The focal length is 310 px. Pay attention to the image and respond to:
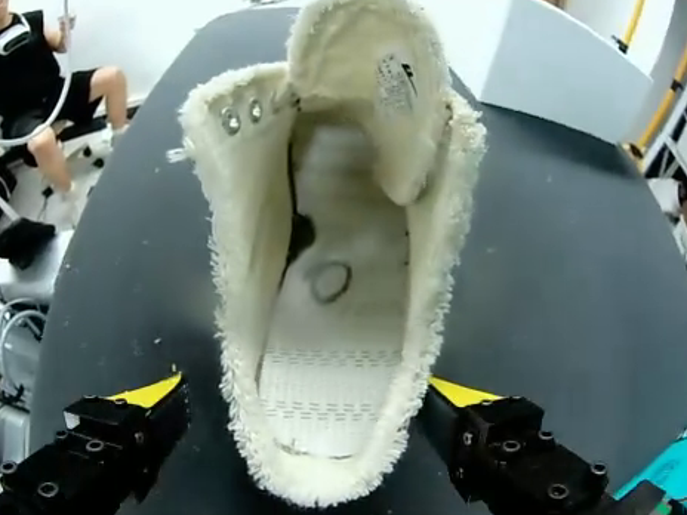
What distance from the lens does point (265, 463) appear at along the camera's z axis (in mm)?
81

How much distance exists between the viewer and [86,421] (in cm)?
5.3

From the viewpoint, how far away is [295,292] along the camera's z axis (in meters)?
0.149

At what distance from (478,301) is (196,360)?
0.158 metres

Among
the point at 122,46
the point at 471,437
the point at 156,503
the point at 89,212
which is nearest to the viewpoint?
the point at 471,437

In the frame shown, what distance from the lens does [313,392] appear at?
0.125 meters

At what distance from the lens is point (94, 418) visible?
5.4 cm

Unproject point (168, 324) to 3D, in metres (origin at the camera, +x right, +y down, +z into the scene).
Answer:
(-0.092, 0.035, 0.144)

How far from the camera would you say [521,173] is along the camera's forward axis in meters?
0.237

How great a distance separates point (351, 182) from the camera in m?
0.194

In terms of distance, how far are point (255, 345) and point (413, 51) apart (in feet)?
0.409

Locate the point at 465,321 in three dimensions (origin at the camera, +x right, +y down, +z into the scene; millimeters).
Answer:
(69, 35, 162)

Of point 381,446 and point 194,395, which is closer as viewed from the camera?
point 381,446

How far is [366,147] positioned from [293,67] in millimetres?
111

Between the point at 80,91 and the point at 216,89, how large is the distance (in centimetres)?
149.3

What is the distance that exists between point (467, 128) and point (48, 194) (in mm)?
1948

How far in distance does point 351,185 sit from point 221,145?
10.9cm

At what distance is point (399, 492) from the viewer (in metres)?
0.114

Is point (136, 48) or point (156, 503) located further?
point (136, 48)

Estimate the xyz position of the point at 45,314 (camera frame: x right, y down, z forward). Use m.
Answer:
(-0.852, 0.156, 0.581)

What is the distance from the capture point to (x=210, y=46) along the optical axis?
0.340 m

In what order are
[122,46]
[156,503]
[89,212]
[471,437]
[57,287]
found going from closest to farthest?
1. [471,437]
2. [156,503]
3. [57,287]
4. [89,212]
5. [122,46]

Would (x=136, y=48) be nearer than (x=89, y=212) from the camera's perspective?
No
